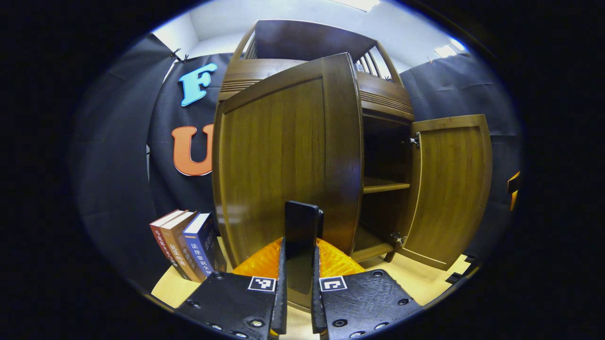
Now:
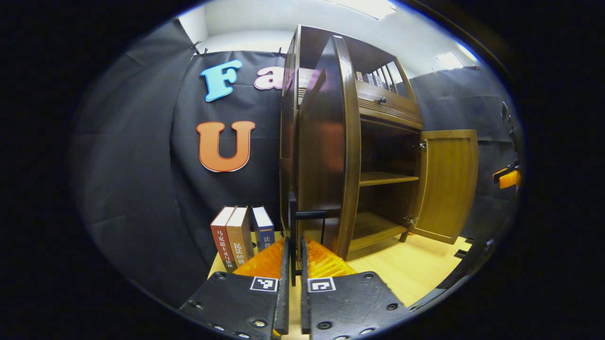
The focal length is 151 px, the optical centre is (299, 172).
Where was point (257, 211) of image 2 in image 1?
[200, 217]
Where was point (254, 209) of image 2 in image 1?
[199, 215]
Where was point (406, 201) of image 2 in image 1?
[394, 215]
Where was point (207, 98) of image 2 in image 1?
[182, 103]
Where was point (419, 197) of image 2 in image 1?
[409, 210]
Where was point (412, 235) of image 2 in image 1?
[399, 256]
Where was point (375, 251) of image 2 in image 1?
hidden
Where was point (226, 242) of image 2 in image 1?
[164, 241]
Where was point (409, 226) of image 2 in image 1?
[396, 245]
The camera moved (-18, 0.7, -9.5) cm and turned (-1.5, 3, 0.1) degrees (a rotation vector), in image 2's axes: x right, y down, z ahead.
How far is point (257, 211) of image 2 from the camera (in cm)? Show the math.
Same point in image 1: (200, 217)
Lens distortion: too large to triangulate
Depth ≈ 43.1 cm
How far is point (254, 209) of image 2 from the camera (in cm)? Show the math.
Same point in image 1: (199, 215)
Lens distortion: too large to triangulate
Depth ≈ 44.5 cm
